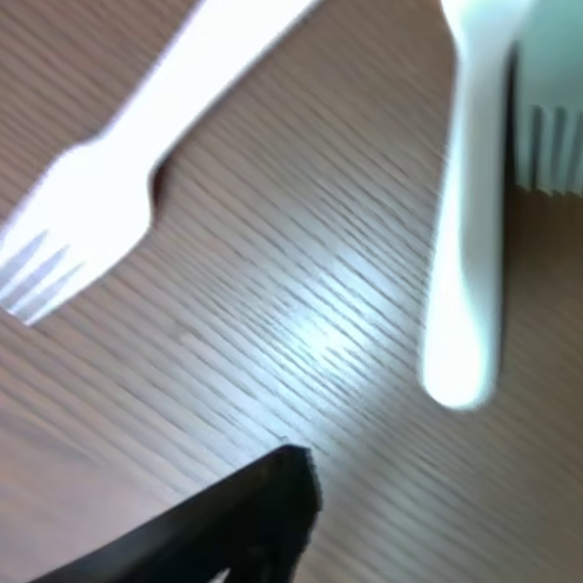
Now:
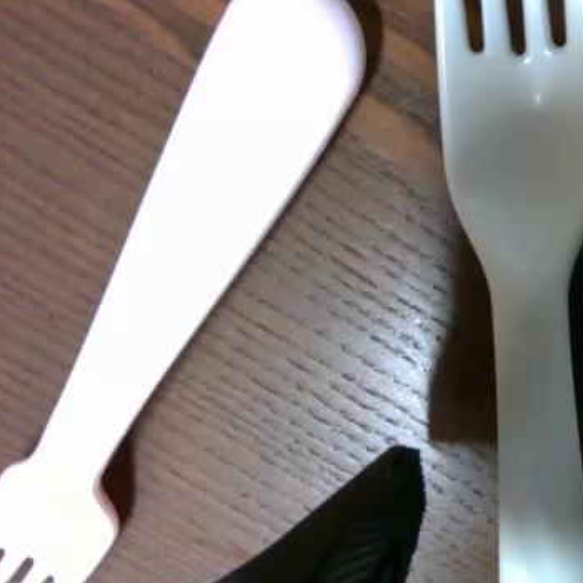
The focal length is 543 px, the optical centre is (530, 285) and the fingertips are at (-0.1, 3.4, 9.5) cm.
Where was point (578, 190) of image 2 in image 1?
[518, 1]
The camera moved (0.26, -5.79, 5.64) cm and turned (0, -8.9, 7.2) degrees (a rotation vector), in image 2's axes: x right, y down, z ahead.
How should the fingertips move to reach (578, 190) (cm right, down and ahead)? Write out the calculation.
Same point in image 1: (518, 1)
Lens distortion: small
Without the rotation = (518, 1) rotated by (0, 8.9, -7.2) degrees = (567, -2)
Parallax in y = -2 - 190 = -192 px
Pixels from centre = -2 - 285 = -287 px
Depth = (focal length * move down - pixels from centre * move ahead) / parallax = (543 * (-5.79) - (-287) * 5.64) / (-192) = (-3143.97 - (-1618.68)) / (-192) = -1525.29 / (-192) = 7.9 cm
Right of the camera = (x - centre x) * depth / focal length = (578 - 530) * 7.9 / 543 = 0.7 cm
Down from the camera = (y - centre y) * depth / focal length = (190 - 285) * 7.9 / 543 = -1.4 cm
Offset = (right, down, depth) - fingertips = (0.7, -1.4, 7.9) - (-0.1, 3.4, 9.5) = (0.8, -4.8, -1.6) cm
Between the fingers? no
